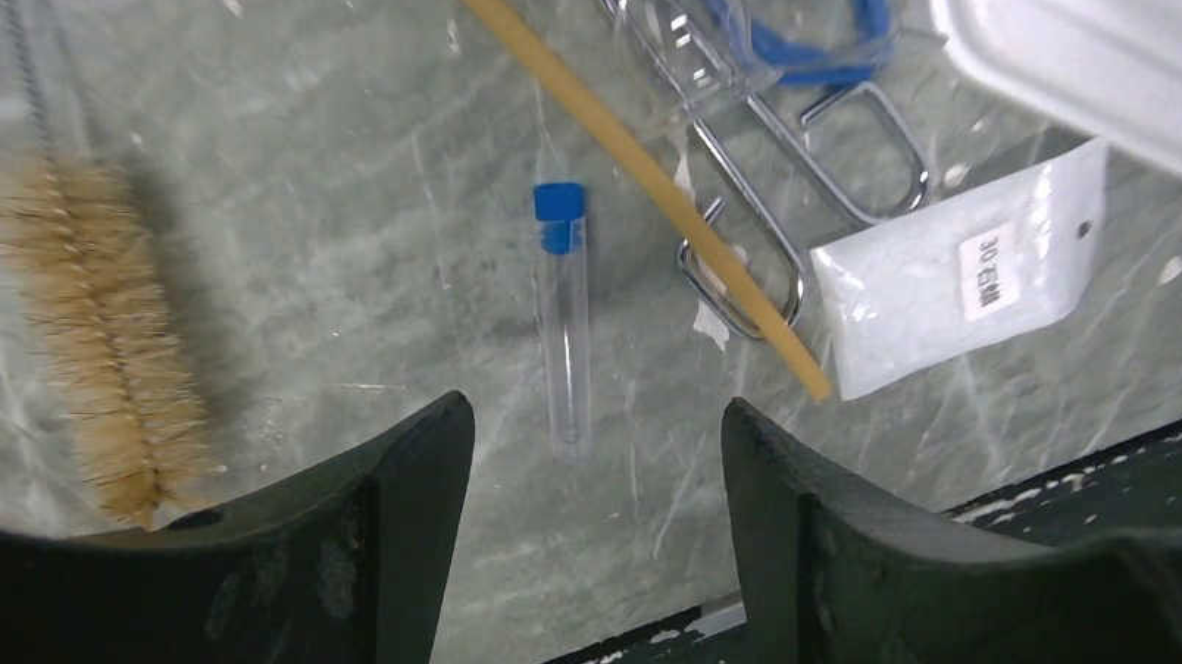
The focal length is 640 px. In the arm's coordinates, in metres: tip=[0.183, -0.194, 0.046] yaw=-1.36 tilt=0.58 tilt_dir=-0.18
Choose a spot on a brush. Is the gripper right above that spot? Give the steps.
Brush: at (80, 251)
Where the gripper would land: (567, 341)
Offset right in the image ~ -0.107 m
Offset up in the image ~ 0.036 m
Image right, in the arm's axes = (cos(yaw), sin(yaw)) = (cos(-1.36), sin(-1.36)) = (0.209, -0.978)
Image up, in the arm's axes = (-sin(yaw), cos(yaw)) = (0.978, 0.209)
Move = offset right * image right + offset up * image up = -0.107 * (0.209, -0.978) + 0.036 * (0.978, 0.209) = (0.013, 0.112) m
New position = tip + move = (0.183, -0.194) + (0.013, 0.112) = (0.196, -0.082) m
Length of the move = sqrt(0.013**2 + 0.112**2) = 0.113 m
Lined up (within 0.02 m)? 0.113 >= 0.02, so no
